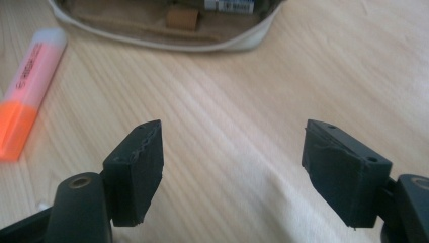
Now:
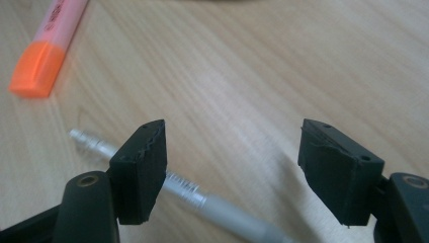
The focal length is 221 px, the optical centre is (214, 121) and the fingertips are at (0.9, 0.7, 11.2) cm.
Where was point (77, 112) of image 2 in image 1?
[48, 179]
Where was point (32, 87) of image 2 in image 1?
[0, 154]
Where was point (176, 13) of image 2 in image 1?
[151, 66]
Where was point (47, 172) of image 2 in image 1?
out of view
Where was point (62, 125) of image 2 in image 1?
[31, 193]
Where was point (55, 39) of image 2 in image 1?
[26, 98]
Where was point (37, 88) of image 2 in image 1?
[6, 153]
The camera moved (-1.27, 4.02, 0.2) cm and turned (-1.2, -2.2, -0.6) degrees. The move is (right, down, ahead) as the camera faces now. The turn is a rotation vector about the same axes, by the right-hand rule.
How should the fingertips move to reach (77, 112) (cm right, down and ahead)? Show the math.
In image 1: (48, 179)
Lens distortion: small
With the camera's turn undone = (48, 179) rotated by (1.2, 2.2, 0.6) degrees = (61, 171)
Disparity in y = 171 - 112 = 59 px
Pixels from centre = 171 - 121 = 50 px
Depth = (focal length · move down - pixels from centre · move ahead) / disparity = (221 · 4.02 - 50 · 0.2) / 59 = (888.42 - 10) / 59 = 878.42 / 59 = 14.9 cm
Right of the camera = (x - centre x) · depth / focal length = (77 - 214) · 14.9 / 221 = -9.2 cm
Down from the camera = (y - centre y) · depth / focal length = (112 - 121) · 14.9 / 221 = -0.6 cm
From the fingertips = (right, down, depth) - fingertips = (-9.2, -0.6, 14.9) - (0.9, 0.7, 11.2) = (-10.1, -1.3, 3.7) cm
If I closed now, would that point be between the fingertips? no
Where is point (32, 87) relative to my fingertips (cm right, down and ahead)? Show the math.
In image 1: (0, 154)
Lens distortion: small
With the camera's turn undone = (0, 154) rotated by (1.2, 2.2, 0.6) degrees = (16, 146)
Disparity in y = 146 - 87 = 59 px
Pixels from centre = 146 - 121 = 25 px
Depth = (focal length · move down - pixels from centre · move ahead) / disparity = (221 · 4.02 - 25 · 0.2) / 59 = (888.42 - 5) / 59 = 883.42 / 59 = 15.0 cm
Right of the camera = (x - centre x) · depth / focal length = (32 - 214) · 15.0 / 221 = -12.4 cm
Down from the camera = (y - centre y) · depth / focal length = (87 - 121) · 15.0 / 221 = -2.3 cm
From the fingertips = (right, down, depth) - fingertips = (-12.4, -2.3, 15.0) - (0.9, 0.7, 11.2) = (-13.3, -3.0, 3.8) cm
If I closed now, would that point be between the fingertips? no
